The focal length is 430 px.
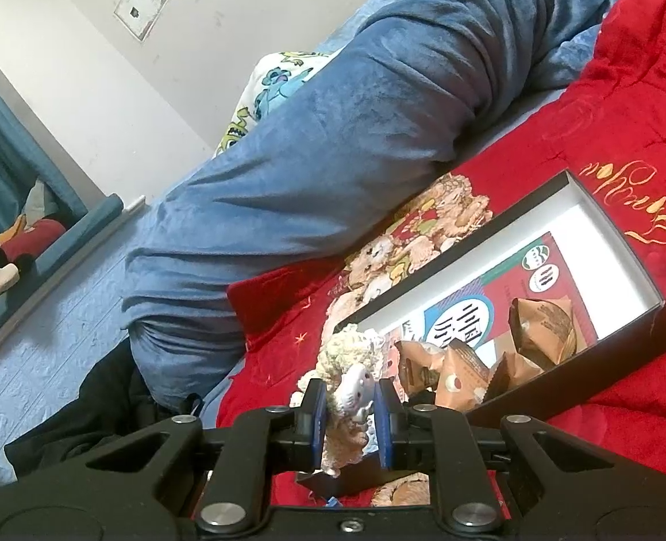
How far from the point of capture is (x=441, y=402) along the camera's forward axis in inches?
11.12

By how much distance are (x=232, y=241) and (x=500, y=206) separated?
453 millimetres

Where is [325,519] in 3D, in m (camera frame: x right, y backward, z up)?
(-0.001, -0.056, -0.037)

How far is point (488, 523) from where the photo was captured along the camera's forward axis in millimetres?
51

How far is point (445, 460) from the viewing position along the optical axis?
0.07 metres

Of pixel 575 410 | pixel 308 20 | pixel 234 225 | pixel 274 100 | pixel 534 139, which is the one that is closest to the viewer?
pixel 575 410

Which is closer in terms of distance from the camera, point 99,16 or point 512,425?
point 512,425

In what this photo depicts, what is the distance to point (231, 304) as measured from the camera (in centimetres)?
74.7

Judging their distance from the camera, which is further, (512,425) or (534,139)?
(534,139)

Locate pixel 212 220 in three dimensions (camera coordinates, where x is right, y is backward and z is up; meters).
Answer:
(-0.219, -0.754, 0.091)

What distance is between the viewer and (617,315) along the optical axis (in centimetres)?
25.1

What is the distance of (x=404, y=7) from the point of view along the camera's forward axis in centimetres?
59.1

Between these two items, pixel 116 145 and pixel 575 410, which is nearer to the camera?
pixel 575 410

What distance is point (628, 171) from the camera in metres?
0.34

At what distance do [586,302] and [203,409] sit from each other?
686 millimetres

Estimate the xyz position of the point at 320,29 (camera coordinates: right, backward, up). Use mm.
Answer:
(-42, -1132, 716)

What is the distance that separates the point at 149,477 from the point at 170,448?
0.01m

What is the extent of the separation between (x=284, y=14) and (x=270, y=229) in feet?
2.68

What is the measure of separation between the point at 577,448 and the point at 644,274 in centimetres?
21.9

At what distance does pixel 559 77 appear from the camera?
61.9cm

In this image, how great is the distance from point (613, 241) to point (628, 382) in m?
0.14

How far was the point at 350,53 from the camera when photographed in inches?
25.13

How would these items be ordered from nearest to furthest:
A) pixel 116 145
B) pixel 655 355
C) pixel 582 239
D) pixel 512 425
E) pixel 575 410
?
pixel 512 425, pixel 655 355, pixel 575 410, pixel 582 239, pixel 116 145
